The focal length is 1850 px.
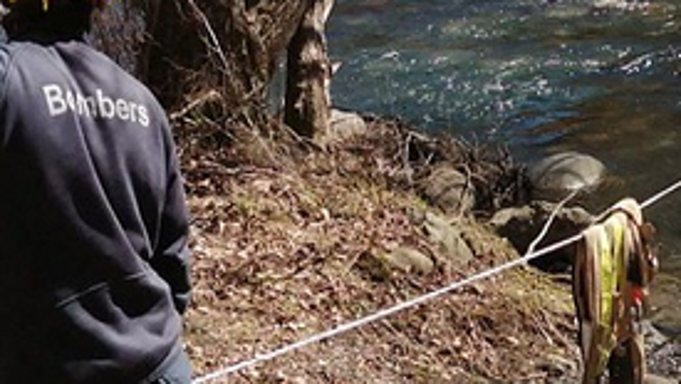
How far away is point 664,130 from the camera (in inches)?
627

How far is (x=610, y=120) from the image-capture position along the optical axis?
53.5 ft

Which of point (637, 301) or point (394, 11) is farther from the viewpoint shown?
point (394, 11)

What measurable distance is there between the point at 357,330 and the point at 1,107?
5.15 meters

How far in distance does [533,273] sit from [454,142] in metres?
2.64

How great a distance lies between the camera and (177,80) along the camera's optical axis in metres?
10.9

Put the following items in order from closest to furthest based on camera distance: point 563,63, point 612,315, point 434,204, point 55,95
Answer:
point 55,95
point 612,315
point 434,204
point 563,63

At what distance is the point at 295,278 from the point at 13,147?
5454mm

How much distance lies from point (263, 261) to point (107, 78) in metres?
5.36

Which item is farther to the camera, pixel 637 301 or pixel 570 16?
pixel 570 16

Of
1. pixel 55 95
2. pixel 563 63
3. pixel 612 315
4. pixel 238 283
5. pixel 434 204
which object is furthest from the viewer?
pixel 563 63

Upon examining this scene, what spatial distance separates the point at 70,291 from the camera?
4.15 meters

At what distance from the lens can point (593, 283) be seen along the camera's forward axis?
25.3 feet

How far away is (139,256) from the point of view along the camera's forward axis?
4.28 metres

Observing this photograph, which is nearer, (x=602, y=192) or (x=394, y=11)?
(x=602, y=192)

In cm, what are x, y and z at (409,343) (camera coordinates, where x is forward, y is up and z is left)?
(907, -74, -34)

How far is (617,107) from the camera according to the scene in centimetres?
1675

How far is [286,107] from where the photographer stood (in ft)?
39.1

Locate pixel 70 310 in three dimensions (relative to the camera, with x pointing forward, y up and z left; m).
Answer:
(4.15, -0.27, 0.60)

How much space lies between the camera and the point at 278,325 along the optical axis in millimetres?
8906

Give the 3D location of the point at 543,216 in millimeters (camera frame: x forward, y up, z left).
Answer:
(11911, -160, -1314)

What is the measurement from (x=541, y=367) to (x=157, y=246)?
499cm

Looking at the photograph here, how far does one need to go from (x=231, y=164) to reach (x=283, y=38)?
112 centimetres
